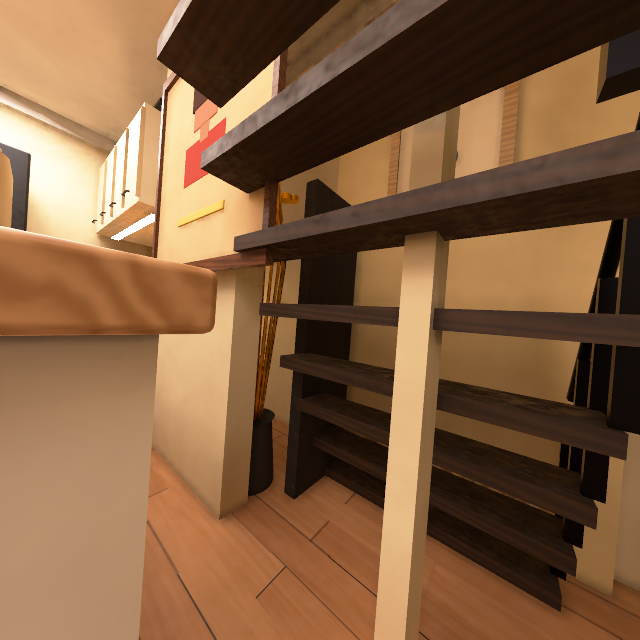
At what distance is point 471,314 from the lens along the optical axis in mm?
508

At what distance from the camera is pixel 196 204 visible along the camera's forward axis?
44.41 inches

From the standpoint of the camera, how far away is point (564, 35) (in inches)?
13.57

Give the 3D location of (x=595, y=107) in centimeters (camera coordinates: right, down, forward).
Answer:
(102.9, -79.4, 89.4)

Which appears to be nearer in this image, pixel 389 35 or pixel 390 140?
pixel 389 35

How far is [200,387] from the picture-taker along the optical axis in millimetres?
1155

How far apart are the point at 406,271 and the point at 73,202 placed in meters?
3.682

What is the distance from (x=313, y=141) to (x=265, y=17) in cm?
25.8

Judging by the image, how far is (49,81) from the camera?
205.8cm

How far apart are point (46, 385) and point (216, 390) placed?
101.5 centimetres

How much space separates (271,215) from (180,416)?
1.150 m

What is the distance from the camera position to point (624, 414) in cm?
47.2

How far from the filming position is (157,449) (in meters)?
1.454

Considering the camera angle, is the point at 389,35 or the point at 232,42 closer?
the point at 389,35

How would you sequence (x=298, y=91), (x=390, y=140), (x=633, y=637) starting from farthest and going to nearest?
(x=390, y=140)
(x=633, y=637)
(x=298, y=91)

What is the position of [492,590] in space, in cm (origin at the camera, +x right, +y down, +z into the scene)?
(59.1, 92.7, 82.0)

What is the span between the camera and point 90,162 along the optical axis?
2.661 m

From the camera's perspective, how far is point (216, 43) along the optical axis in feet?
1.925

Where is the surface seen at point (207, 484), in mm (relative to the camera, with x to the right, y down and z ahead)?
(-509, 744, 1083)

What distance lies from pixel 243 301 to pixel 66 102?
311.2cm

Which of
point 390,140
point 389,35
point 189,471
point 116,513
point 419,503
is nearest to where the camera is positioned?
point 116,513

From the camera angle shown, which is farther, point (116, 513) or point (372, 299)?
point (372, 299)

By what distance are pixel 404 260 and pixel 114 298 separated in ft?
1.817
